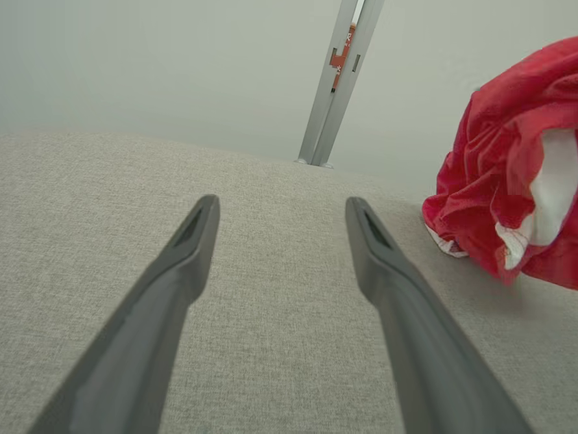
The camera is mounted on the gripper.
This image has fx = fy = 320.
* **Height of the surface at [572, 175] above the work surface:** 13.5 cm
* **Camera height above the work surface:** 19.1 cm
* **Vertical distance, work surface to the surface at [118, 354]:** 13.2 cm
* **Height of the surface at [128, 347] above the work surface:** 13.2 cm
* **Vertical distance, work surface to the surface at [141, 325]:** 13.2 cm
